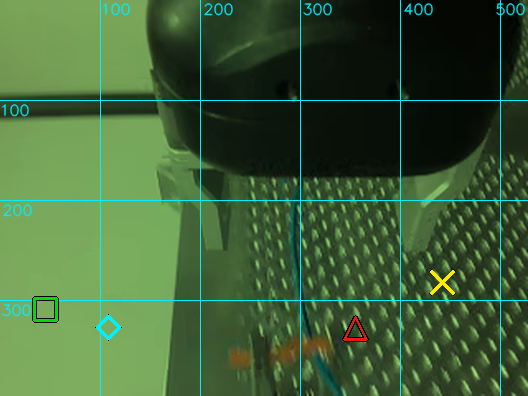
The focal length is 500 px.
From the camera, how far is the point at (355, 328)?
Approx. 13.9 inches.
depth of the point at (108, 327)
Approx. 15.1 inches.
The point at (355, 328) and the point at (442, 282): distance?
Approx. 3.3 inches.
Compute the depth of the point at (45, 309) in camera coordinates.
Approx. 15.7 inches.
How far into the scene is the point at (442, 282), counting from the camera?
Approx. 15.0 inches.
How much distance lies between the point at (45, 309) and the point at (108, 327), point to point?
Approx. 2.2 inches.
